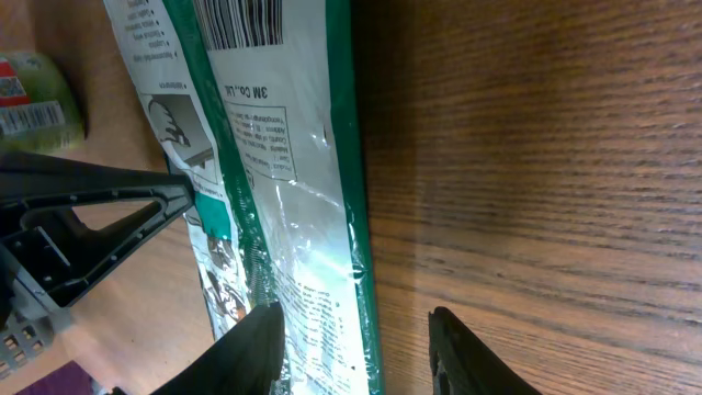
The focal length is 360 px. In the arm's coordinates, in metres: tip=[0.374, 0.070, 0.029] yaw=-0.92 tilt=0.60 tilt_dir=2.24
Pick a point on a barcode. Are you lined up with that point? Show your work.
Barcode: at (239, 22)
Where the gripper would land if lowered vertically: (410, 258)
Gap right in the picture ≈ -0.048 m
Gap up in the picture ≈ 0.073 m
Picture right, in the arm's axes = (cos(yaw), sin(yaw)) = (cos(-0.92), sin(-0.92)) = (0.606, -0.796)
Picture up, in the arm's axes = (-sin(yaw), cos(yaw)) = (0.796, 0.606)
Move = gap right × picture right + gap up × picture up = -0.048 × (0.606, -0.796) + 0.073 × (0.796, 0.606) = (0.029, 0.082) m
New position = tip + move = (0.374, 0.070) + (0.029, 0.082) = (0.403, 0.152) m
Length of the move = √(0.029² + 0.082²) = 0.087 m
Lined up (within 0.02 m)? 0.087 ≥ 0.02, so no
